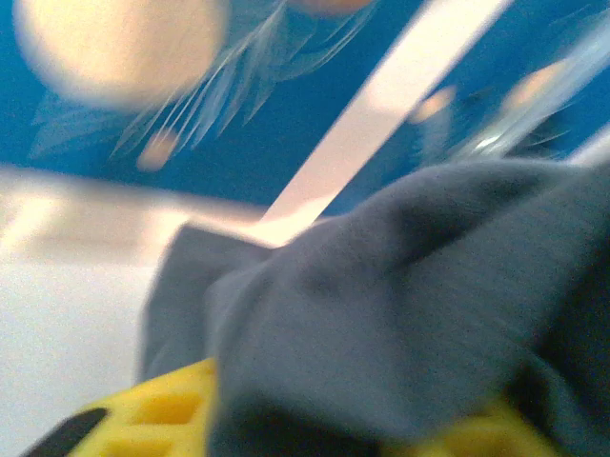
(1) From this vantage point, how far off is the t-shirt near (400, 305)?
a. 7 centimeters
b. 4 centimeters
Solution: a
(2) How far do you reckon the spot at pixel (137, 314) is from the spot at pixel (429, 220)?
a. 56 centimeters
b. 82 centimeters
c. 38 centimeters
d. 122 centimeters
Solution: a
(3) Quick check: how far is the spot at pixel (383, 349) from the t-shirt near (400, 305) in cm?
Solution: 1 centimeter
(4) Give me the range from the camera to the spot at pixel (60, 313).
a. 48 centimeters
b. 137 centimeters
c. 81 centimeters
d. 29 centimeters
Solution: a
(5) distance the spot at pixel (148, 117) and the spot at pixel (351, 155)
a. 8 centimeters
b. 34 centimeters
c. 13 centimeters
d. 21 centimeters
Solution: b
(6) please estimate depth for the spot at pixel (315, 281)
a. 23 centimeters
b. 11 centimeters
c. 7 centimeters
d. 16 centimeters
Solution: c
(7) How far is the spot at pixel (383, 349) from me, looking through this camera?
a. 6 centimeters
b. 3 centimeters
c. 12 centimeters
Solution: a
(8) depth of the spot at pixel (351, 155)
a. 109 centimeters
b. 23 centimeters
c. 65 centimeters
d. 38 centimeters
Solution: c
